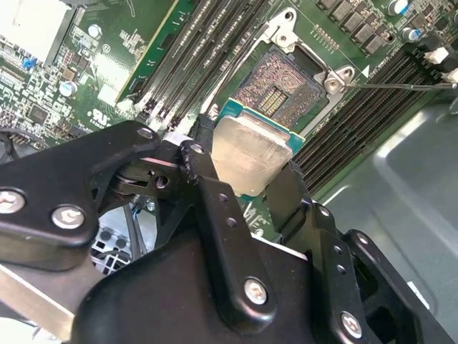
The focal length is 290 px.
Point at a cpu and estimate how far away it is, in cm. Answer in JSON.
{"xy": [251, 150], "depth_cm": 14.2}
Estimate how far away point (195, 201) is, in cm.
8.7
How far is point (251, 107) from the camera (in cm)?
20.3
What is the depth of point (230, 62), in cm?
19.0
